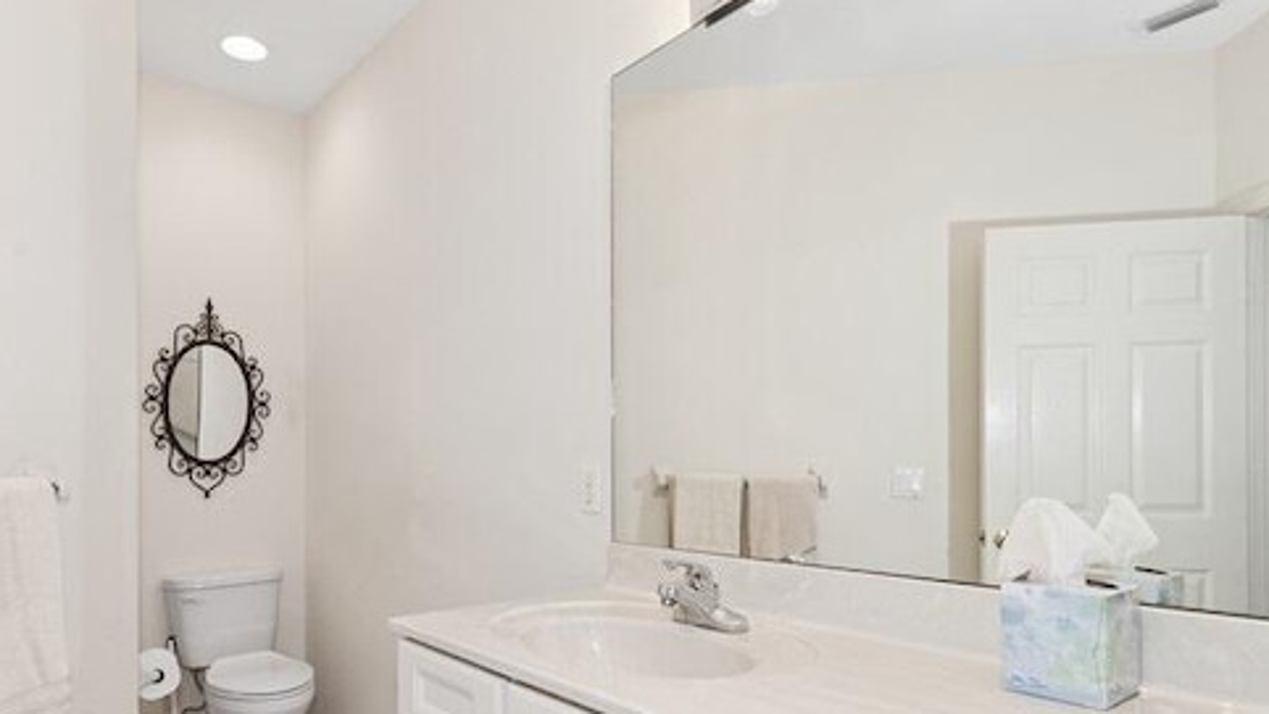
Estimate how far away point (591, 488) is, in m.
1.758
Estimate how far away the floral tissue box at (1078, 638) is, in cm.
91.2
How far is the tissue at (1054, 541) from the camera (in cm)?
98.6
